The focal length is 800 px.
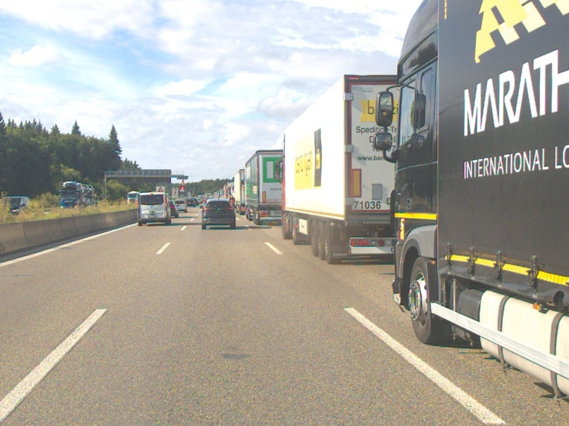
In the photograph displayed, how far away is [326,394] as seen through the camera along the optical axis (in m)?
6.50

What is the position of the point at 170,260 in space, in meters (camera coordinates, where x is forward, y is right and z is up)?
(20.19, -2.89, -1.14)

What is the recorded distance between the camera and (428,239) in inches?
335

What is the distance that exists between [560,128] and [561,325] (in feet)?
4.18

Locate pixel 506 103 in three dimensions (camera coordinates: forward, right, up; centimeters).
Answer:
(629, 171, 80)

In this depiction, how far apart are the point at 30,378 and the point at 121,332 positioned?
2.55 m

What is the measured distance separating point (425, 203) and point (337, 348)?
173cm

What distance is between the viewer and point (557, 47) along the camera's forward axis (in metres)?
5.41

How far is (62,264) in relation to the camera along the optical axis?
19.1 m

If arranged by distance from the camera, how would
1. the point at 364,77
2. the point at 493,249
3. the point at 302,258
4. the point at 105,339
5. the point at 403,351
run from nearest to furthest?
the point at 493,249 < the point at 403,351 < the point at 105,339 < the point at 364,77 < the point at 302,258

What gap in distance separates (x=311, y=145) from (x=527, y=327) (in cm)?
1663

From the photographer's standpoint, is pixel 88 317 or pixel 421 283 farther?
pixel 88 317

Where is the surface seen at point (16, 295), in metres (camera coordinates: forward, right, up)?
(12.55, -4.28, -1.27)

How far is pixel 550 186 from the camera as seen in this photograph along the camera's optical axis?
17.9 ft

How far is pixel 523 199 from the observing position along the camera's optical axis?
19.9ft

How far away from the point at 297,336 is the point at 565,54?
474 cm

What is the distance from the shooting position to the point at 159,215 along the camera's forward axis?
48012mm

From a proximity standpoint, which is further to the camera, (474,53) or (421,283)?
(421,283)

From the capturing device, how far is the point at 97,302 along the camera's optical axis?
11834mm

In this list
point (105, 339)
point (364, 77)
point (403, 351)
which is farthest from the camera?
point (364, 77)

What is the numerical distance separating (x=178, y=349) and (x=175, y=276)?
793cm

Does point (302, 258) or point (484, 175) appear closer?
point (484, 175)

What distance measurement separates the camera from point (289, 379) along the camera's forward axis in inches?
275
